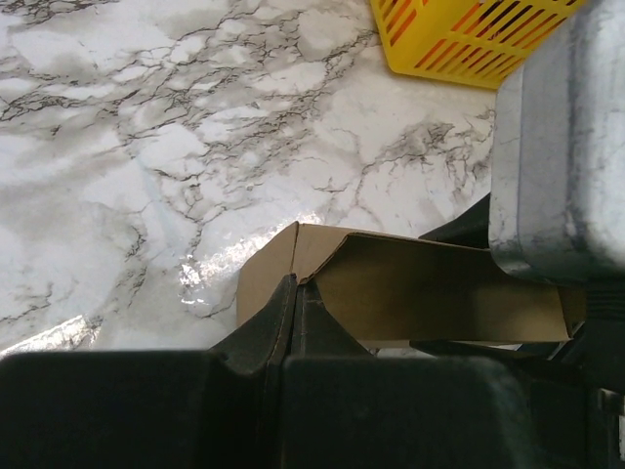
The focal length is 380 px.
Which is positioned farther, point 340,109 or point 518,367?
point 340,109

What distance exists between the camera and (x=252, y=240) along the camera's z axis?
0.26 meters

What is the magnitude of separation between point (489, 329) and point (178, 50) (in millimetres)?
277

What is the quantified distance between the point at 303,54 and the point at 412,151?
0.13 m

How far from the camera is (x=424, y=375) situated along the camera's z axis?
0.03 metres

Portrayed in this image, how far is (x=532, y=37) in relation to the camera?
0.33 m

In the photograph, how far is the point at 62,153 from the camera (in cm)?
22.4

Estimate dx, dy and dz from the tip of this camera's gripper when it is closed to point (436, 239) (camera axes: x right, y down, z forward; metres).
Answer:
(0.068, -0.018, 0.046)

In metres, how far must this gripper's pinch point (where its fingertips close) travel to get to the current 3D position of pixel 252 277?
0.07

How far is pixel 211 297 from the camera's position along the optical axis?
0.774 feet

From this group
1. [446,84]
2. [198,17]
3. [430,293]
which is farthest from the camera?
[446,84]

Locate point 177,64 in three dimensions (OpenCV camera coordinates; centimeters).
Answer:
(-9.9, -12.5, 27.3)

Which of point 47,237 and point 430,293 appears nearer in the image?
point 430,293

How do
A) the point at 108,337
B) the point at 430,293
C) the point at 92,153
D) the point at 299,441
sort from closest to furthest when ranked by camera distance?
1. the point at 299,441
2. the point at 430,293
3. the point at 108,337
4. the point at 92,153

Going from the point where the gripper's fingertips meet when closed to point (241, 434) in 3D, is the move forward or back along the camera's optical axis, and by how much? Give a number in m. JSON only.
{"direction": "back", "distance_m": 0.095}

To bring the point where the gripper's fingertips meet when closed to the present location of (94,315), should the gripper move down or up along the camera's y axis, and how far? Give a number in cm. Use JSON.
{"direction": "down", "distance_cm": 2.3}

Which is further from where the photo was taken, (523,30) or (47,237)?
(523,30)

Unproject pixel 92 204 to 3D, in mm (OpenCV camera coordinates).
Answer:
(-131, -20, 223)

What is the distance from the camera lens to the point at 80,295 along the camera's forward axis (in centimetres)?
20.7

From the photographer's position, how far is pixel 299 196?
11.19 inches

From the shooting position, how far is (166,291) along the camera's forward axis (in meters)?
0.23

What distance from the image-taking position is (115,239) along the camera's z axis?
8.77 inches

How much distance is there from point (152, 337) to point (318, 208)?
0.14m

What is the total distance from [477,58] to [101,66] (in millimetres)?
313

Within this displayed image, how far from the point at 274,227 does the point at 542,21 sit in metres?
0.28

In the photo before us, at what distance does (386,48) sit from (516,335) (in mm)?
279

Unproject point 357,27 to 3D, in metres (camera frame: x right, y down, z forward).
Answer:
(0.041, -0.205, 0.368)
